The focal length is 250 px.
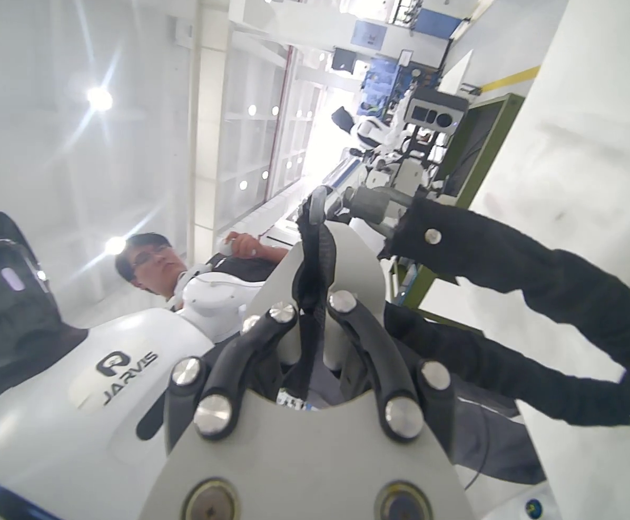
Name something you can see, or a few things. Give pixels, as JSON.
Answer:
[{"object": "black sleeve", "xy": [555, 305]}, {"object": "cylinder", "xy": [373, 203]}]

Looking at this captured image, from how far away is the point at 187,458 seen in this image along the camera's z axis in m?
0.05

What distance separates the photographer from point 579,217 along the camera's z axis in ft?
0.86

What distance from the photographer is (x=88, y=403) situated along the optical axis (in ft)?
0.84

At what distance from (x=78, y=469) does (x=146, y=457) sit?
0.06 meters

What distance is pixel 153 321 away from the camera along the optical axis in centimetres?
38.0

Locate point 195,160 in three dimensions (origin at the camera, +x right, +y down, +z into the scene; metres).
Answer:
(-2.265, -1.898, 4.650)

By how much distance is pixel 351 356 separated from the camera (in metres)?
0.08

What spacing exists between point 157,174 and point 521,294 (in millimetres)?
4980

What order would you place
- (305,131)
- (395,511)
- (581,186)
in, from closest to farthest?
(395,511), (581,186), (305,131)

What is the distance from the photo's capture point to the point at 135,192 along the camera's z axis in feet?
12.65

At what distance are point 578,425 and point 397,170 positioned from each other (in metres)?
0.29

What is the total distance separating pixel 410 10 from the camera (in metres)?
3.81

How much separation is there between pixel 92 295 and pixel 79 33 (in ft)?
11.47

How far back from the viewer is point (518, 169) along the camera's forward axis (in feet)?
1.33

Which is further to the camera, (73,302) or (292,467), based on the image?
(73,302)

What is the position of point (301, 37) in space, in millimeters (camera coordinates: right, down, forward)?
(-237, -3938, 4109)

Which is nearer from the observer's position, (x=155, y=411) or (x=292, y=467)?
(x=292, y=467)
